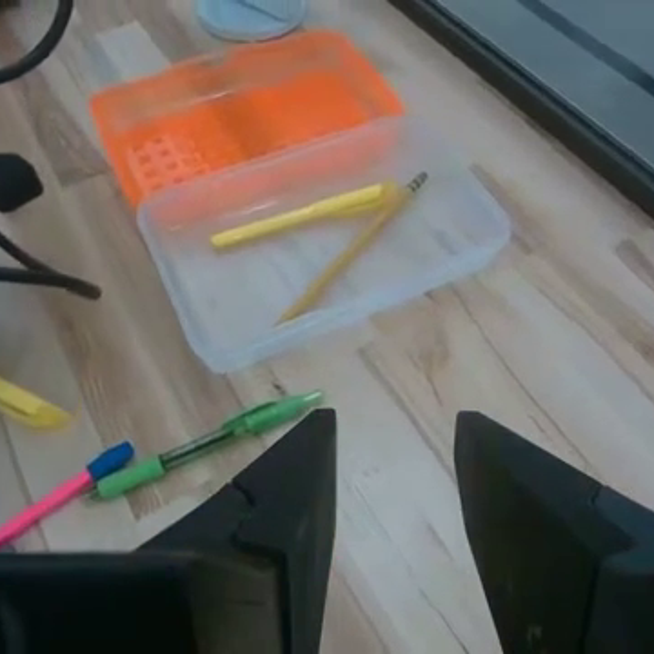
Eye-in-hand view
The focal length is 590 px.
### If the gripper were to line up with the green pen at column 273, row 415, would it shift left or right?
left

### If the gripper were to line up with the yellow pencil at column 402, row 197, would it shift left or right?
right

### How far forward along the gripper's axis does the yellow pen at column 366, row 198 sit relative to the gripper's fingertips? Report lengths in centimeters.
33.3

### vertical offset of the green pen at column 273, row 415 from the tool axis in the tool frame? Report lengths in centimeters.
10.8 down

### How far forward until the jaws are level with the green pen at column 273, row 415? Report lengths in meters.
0.204

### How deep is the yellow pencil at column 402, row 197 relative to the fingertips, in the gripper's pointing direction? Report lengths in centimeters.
34.2

